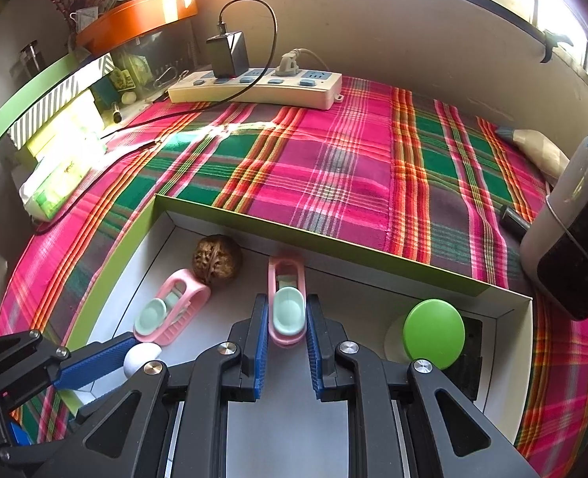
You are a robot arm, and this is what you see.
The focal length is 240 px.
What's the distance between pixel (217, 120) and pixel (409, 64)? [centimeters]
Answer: 33.3 cm
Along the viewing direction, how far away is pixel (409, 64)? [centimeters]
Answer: 30.0 cm
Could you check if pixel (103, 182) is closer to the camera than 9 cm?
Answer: no
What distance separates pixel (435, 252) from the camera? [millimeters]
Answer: 145 mm
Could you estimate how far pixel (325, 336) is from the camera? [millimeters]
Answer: 86 mm
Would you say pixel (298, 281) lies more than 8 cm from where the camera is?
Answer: yes
